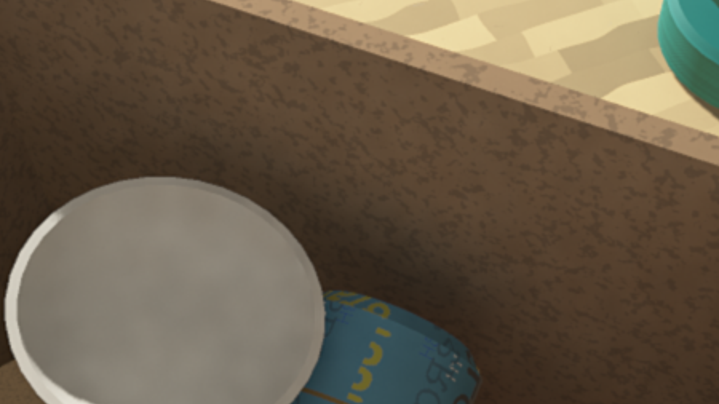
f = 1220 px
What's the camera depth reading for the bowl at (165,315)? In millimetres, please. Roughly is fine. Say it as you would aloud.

three hundred seventy-three millimetres

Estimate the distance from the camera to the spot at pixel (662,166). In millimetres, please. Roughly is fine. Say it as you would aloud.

three hundred twenty-two millimetres

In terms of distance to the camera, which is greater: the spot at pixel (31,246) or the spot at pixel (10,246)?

the spot at pixel (10,246)

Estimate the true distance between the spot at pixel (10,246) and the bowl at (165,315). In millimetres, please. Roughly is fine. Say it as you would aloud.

one hundred thirty-nine millimetres

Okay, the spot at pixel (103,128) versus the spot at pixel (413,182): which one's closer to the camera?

the spot at pixel (413,182)

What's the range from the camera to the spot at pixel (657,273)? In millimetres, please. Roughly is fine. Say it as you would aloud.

three hundred fifty-seven millimetres

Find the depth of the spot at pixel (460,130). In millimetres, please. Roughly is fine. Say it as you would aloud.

three hundred forty-eight millimetres

